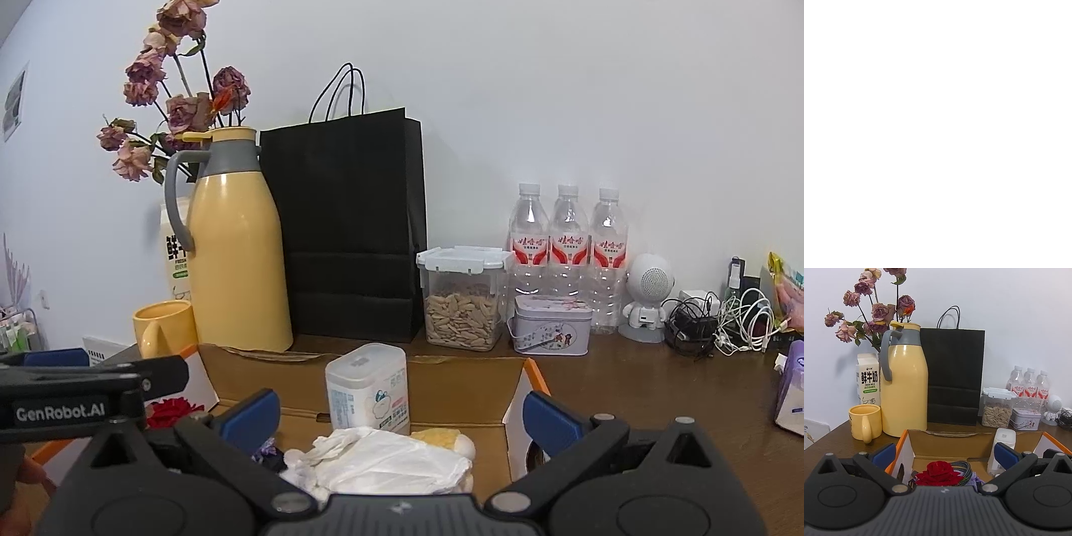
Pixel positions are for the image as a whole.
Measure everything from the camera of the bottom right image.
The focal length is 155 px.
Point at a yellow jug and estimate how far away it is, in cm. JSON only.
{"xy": [904, 391], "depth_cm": 38.3}
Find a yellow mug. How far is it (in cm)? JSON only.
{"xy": [865, 421], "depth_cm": 33.3}
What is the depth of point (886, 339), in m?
0.309
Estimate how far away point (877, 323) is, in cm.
37.4
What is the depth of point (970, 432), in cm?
48.5
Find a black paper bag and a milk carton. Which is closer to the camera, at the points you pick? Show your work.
Black paper bag: pixel (954, 375), depth ≈ 50.2 cm
Milk carton: pixel (867, 379), depth ≈ 45.5 cm
Depths: 45.5 < 50.2
Answer: milk carton
